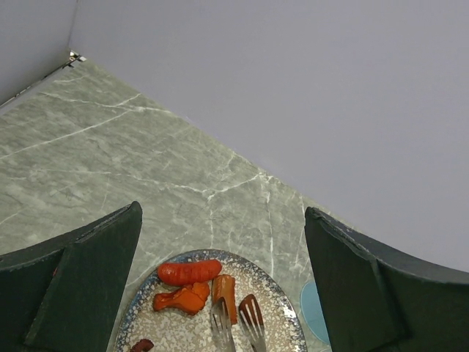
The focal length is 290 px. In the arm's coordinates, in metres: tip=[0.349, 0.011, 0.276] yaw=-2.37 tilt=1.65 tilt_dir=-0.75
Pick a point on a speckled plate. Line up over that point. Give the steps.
Speckled plate: at (173, 330)
Spot straight below the gripper: (97, 336)
Offset right in the image ≈ 0.081 m
Offset up in the image ≈ 0.017 m
Image right, in the arm's axes = (cos(yaw), sin(yaw)) = (cos(-2.37), sin(-2.37)) = (-0.717, -0.697)
Image up, in the arm's axes = (-sin(yaw), cos(yaw)) = (0.697, -0.717)
Move = offset right * image right + offset up * image up = 0.081 * (-0.717, -0.697) + 0.017 * (0.697, -0.717) = (-0.046, -0.069) m
Target = tip + move = (0.349, 0.011) + (-0.046, -0.069) = (0.303, -0.058) m
Distance to move = sqrt((-0.046)^2 + (-0.069)^2) = 0.083 m
Lined up to begin with (within 0.02 m)? 0.083 >= 0.02, so no
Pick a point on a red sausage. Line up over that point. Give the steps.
Red sausage: at (174, 274)
Spot straight below the gripper: (97, 336)
Offset right in the image ≈ 0.061 m
Offset up in the image ≈ 0.071 m
Image right, in the arm's axes = (cos(yaw), sin(yaw)) = (cos(-2.37), sin(-2.37)) = (-0.717, -0.697)
Image up, in the arm's axes = (-sin(yaw), cos(yaw)) = (0.697, -0.717)
Move = offset right * image right + offset up * image up = 0.061 * (-0.717, -0.697) + 0.071 * (0.697, -0.717) = (0.006, -0.093) m
Target = tip + move = (0.349, 0.011) + (0.006, -0.093) = (0.355, -0.082) m
Distance to move = sqrt(0.006^2 + (-0.093)^2) = 0.093 m
Lined up to begin with (within 0.02 m)? 0.093 >= 0.02, so no
